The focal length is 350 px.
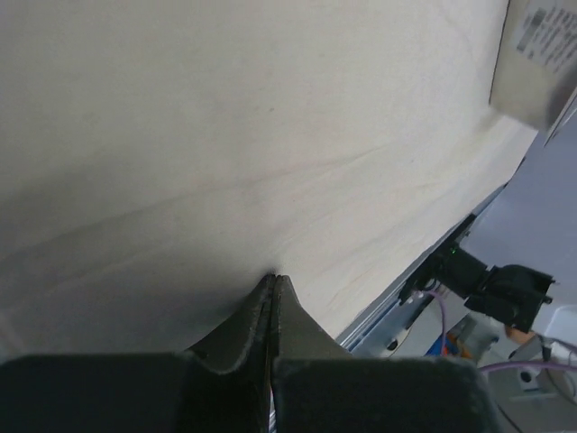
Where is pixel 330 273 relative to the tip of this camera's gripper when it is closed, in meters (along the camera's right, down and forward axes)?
(0.030, 0.008, 0.063)

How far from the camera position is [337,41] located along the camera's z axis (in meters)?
0.108

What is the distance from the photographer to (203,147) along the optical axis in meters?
0.093

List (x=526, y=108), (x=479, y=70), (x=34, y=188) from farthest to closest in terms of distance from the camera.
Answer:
(x=526, y=108) > (x=479, y=70) > (x=34, y=188)

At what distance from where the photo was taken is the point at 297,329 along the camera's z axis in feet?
0.286

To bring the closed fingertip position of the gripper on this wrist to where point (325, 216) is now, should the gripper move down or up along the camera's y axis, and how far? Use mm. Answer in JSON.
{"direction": "up", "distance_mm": 26}

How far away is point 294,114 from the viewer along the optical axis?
4.38 inches

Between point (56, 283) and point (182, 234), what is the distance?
0.033 meters

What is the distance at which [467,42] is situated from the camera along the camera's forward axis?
17.6 centimetres

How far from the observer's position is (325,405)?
1.21 inches

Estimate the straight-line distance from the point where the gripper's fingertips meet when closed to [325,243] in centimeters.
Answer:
4.2

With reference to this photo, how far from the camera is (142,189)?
87 mm

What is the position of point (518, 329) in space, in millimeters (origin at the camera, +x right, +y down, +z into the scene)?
(305, 150, 472)

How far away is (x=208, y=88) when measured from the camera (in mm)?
85

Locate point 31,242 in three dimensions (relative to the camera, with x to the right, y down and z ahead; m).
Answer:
(-0.057, 0.005, 0.075)

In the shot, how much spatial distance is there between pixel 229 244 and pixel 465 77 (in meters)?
0.170

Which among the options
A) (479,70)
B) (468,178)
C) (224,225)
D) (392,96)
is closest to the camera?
(224,225)

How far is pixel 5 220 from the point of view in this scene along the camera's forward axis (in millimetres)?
69

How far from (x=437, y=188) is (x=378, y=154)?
0.489ft

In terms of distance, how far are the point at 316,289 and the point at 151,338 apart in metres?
0.111

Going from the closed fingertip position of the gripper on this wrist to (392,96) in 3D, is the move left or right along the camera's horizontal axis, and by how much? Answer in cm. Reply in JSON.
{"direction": "right", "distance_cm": 5.0}

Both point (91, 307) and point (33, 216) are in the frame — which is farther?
point (91, 307)

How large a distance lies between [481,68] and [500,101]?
4.2 cm

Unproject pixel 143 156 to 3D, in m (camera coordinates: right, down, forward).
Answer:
(-0.035, -0.015, 0.082)

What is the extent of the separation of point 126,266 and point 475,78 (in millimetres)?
221

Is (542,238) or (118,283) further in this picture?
(542,238)
